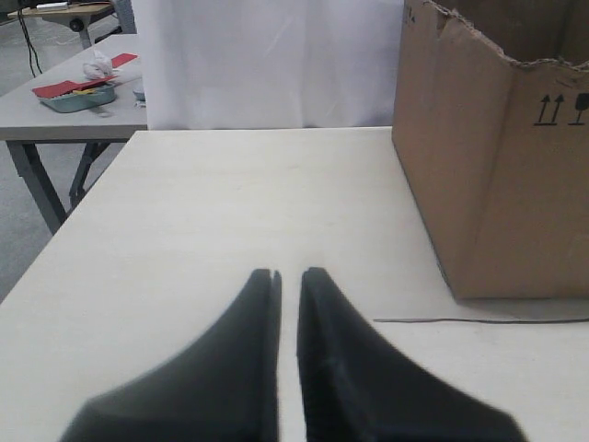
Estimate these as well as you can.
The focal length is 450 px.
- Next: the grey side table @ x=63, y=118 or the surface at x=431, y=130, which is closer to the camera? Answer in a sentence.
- Between the grey side table @ x=63, y=118 and the surface at x=431, y=130, the lens is nearest to the surface at x=431, y=130.
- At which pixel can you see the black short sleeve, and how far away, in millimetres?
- I don't see any black short sleeve in this image.
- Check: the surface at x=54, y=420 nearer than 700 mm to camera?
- yes
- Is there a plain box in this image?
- yes
